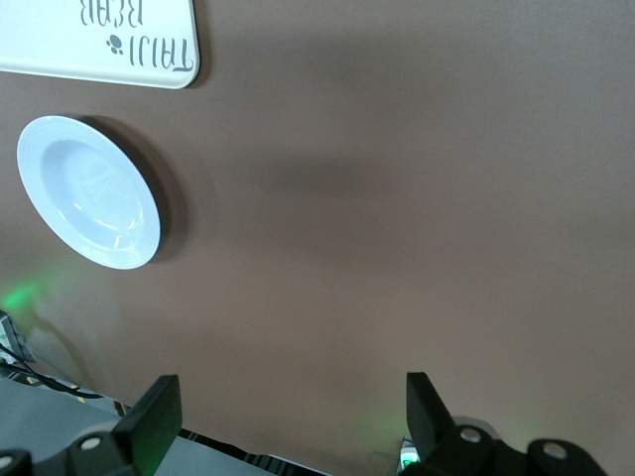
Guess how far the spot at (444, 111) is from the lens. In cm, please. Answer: The camera is 34.3 centimetres from the spot at (444, 111).
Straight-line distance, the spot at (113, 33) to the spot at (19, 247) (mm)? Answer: 476 millimetres
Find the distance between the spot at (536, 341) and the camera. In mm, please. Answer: 436 millimetres from the camera.
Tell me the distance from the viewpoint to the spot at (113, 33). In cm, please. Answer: Depth: 40.4 centimetres.
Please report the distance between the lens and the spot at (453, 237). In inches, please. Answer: I'd say 15.9 inches.
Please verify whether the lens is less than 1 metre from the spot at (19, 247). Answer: Yes.
